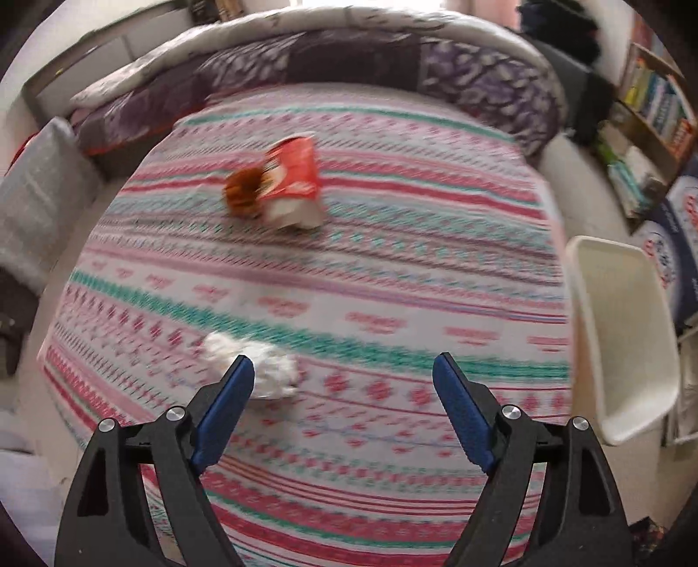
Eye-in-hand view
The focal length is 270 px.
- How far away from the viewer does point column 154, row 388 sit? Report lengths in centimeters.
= 17.5
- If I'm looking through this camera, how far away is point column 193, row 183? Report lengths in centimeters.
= 28.3
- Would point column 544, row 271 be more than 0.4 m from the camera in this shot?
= no
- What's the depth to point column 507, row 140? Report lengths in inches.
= 11.2
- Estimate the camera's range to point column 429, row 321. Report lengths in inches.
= 7.3
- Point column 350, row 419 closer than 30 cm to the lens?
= yes
